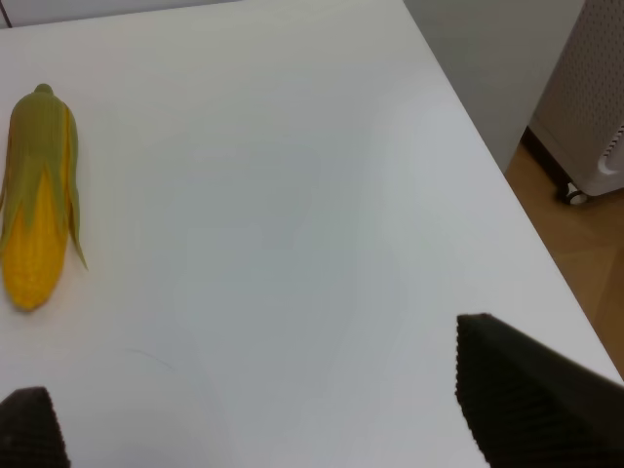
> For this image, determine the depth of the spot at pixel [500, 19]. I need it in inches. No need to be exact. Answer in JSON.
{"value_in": 31}
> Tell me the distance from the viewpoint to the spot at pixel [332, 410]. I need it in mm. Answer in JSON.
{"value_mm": 343}
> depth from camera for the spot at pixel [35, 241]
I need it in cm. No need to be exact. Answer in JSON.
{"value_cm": 39}
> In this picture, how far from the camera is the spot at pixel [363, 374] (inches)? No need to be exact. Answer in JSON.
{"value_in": 14}
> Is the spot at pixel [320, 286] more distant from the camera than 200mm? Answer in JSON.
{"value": true}
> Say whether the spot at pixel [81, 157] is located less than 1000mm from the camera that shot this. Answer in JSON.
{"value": true}
